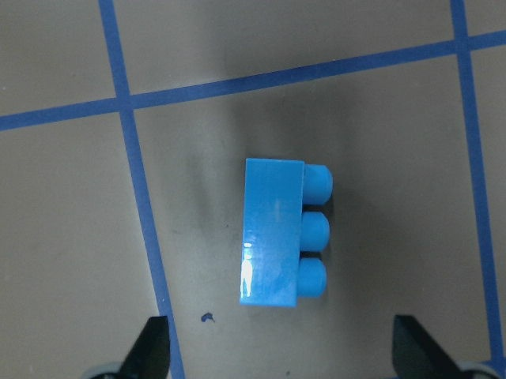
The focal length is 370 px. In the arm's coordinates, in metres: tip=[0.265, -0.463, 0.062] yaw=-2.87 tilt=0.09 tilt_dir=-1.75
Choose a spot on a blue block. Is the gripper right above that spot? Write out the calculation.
Blue block: at (278, 230)
Where the gripper would land: (271, 279)
Offset right in the picture ≈ 0.004 m
Offset up in the picture ≈ 0.030 m
Picture right, in the arm's axes = (cos(yaw), sin(yaw)) = (cos(-2.87), sin(-2.87)) = (-0.963, -0.268)
Picture up, in the arm's axes = (-sin(yaw), cos(yaw)) = (0.268, -0.963)
Move = offset right * picture right + offset up * picture up = 0.004 * (-0.963, -0.268) + 0.030 * (0.268, -0.963) = (0.004, -0.030) m
Goal = tip + move = (0.265, -0.463) + (0.004, -0.030) = (0.269, -0.493) m
Length of the move = sqrt(0.004^2 + (-0.030)^2) = 0.030 m
Lined up (within 0.02 m)? 0.030 >= 0.02, so no
